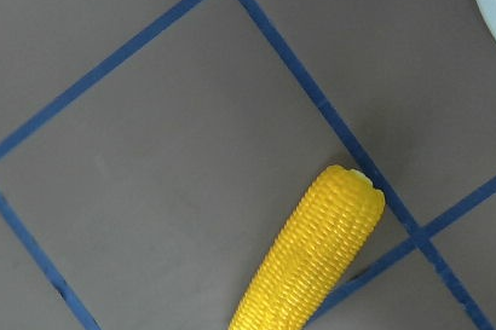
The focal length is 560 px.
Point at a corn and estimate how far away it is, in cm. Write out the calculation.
Location: (338, 213)
Opposite edges: (262, 262), (320, 301)
Size in pixels = sqrt((320 - 262)^2 + (301 - 262)^2) = 70 px
True size: about 4.8 cm
Distance = focal length * true size / size in pixels = 560 * 4.8 / 70 = 38.4 cm
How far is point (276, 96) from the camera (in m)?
0.410
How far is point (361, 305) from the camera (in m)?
0.418
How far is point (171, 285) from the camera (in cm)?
42.6
